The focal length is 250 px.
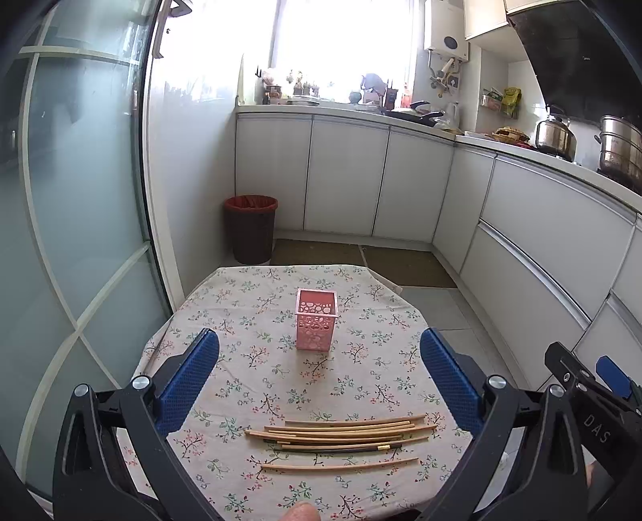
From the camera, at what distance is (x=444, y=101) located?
1.420 metres

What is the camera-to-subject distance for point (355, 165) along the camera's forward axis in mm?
1224

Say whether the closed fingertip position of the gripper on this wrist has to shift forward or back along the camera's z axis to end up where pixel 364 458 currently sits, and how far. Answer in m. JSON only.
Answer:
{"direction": "forward", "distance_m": 0.155}

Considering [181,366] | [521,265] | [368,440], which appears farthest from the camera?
[521,265]

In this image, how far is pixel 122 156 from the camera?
29.9 cm

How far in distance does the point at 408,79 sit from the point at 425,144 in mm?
812

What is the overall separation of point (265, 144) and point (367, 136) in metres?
0.529

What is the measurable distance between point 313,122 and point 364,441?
127.2 cm

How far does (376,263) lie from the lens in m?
1.341

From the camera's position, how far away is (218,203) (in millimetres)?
1058

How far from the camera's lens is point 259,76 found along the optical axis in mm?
1259

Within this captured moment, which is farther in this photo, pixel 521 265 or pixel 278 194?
pixel 278 194

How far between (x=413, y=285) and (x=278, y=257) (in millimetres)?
709

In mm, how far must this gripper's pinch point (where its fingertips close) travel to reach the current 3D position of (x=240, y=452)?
313

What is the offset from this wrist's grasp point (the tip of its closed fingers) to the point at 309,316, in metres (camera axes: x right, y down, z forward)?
(-0.021, 0.060, 0.296)

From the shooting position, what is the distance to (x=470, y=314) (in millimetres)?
1005

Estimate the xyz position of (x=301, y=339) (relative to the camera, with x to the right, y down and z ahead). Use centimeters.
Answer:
(-3.8, 14.7, 45.8)

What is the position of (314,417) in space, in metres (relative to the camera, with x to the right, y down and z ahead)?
(-0.010, 0.253, 0.349)

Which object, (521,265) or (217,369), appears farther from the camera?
(521,265)

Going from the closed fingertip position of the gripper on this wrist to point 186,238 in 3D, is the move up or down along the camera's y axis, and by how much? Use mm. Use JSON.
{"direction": "up", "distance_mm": 121}

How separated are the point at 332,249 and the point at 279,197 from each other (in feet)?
1.376

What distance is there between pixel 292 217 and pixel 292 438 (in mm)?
1205

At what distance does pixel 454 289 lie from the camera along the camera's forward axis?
118.3 centimetres

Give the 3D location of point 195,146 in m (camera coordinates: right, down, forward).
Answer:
(-0.451, -0.417, 0.734)

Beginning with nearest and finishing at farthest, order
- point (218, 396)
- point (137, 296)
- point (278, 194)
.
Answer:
1. point (218, 396)
2. point (137, 296)
3. point (278, 194)

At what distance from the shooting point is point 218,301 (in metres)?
0.574

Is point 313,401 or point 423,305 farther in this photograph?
point 423,305
